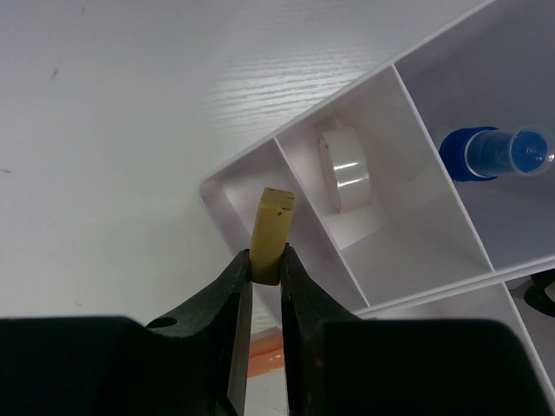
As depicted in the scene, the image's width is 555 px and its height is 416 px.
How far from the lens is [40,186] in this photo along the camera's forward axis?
236 mm

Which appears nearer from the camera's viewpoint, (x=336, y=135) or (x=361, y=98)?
(x=361, y=98)

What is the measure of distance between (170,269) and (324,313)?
7.67 inches

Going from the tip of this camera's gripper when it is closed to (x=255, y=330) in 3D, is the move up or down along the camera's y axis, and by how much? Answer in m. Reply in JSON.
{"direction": "down", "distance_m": 0.072}

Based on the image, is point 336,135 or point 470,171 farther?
point 336,135

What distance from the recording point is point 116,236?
244mm

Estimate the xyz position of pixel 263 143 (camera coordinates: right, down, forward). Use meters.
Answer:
(-0.007, -0.030, 0.152)

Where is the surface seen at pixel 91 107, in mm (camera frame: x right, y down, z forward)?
(-127, -69, 229)

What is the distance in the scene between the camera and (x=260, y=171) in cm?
23.4

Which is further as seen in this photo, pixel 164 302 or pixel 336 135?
pixel 164 302

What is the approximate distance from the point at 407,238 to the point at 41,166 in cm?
24.6

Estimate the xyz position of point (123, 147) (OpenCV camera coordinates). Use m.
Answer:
(-0.107, -0.043, 0.235)

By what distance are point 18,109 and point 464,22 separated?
26.3 centimetres

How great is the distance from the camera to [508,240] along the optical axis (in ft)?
0.48

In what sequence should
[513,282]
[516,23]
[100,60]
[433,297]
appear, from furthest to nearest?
[100,60] > [513,282] > [433,297] > [516,23]

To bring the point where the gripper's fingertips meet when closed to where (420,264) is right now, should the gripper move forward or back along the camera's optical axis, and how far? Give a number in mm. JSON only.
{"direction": "forward", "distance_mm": 20}

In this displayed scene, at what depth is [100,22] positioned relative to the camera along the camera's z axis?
0.725 feet

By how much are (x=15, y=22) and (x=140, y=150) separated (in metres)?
0.11

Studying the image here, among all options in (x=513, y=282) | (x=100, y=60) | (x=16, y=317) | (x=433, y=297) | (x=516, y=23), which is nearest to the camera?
(x=516, y=23)

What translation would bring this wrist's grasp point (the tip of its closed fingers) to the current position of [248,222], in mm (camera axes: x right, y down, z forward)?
(-17, -11, 95)

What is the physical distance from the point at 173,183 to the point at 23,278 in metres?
0.13

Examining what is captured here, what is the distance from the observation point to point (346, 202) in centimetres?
20.7

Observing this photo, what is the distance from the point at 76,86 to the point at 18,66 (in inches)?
1.50

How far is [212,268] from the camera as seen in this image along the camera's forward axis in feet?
0.82

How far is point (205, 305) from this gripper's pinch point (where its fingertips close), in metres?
0.07

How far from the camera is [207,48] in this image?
227mm

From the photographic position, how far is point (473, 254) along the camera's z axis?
0.14 metres
